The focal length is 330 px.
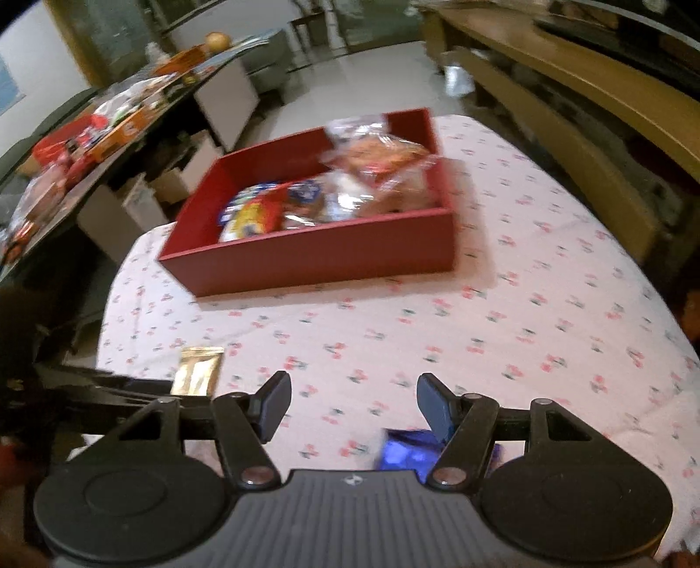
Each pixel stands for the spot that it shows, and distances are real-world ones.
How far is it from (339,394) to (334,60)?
2529mm

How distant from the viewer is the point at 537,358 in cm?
20.9

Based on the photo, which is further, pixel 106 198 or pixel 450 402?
pixel 106 198

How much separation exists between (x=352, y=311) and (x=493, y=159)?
0.259m

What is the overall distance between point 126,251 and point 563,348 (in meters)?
0.712

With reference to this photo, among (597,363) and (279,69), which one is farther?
(279,69)

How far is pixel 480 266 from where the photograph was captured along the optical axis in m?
0.265

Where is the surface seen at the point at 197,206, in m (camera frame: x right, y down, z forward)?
(-0.187, -0.118, 0.349)

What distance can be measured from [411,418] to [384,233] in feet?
0.445

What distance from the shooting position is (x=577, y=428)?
2.56 inches

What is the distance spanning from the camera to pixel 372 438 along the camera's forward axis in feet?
0.697

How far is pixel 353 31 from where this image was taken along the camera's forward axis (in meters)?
1.889

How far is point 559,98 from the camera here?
325 millimetres

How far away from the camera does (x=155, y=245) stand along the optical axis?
429 mm

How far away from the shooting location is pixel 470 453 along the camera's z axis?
64 millimetres

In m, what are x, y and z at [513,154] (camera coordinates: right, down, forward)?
(0.201, -0.188, 0.340)

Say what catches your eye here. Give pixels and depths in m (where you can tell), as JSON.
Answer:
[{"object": "wooden bench", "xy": [569, 131], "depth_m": 0.280}, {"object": "cluttered side table", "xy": [88, 131]}]

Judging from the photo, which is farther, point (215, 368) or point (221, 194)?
point (221, 194)
